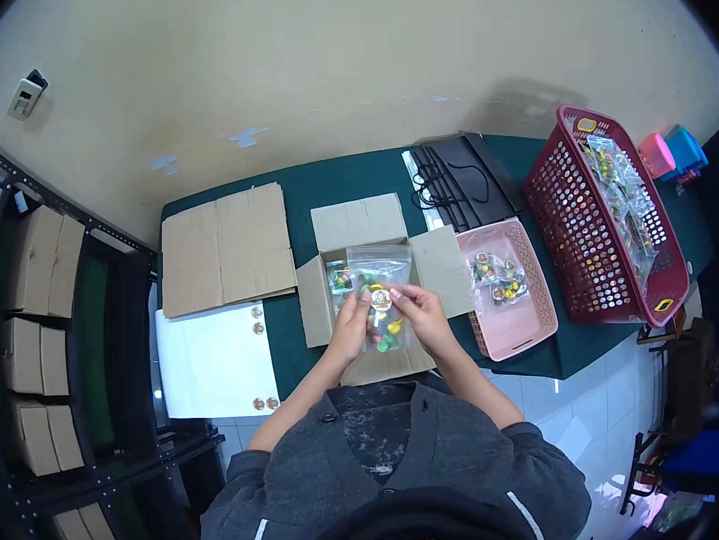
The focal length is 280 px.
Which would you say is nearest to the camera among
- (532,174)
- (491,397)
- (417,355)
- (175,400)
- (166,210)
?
(491,397)

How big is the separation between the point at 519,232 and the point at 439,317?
46.5 cm

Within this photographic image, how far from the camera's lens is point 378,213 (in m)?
0.61

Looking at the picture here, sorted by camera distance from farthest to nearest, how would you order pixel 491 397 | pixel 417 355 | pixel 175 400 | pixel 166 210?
pixel 166 210
pixel 175 400
pixel 417 355
pixel 491 397

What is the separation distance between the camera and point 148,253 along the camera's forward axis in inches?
37.47

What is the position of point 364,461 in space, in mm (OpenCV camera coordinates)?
(7, 196, 239)

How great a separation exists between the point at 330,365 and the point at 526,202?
2.386ft

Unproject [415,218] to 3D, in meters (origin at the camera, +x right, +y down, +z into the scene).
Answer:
(0.154, -0.142, 0.749)

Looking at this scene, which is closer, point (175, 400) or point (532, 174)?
point (175, 400)

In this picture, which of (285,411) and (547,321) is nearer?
(285,411)

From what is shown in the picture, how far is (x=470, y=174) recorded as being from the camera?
0.73 meters

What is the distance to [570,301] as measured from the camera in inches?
23.90

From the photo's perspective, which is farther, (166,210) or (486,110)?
(166,210)

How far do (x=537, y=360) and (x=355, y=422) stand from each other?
22.05 inches

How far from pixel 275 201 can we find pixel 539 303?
2.520 feet

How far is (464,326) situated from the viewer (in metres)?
0.68

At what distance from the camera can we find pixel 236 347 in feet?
2.12

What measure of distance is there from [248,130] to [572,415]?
221.5 centimetres

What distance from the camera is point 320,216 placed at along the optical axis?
609mm

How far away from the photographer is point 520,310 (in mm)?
644

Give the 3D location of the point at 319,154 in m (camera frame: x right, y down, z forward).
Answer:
(-0.115, -0.337, 0.762)

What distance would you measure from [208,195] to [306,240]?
1.187 ft

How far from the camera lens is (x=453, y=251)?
1.848ft
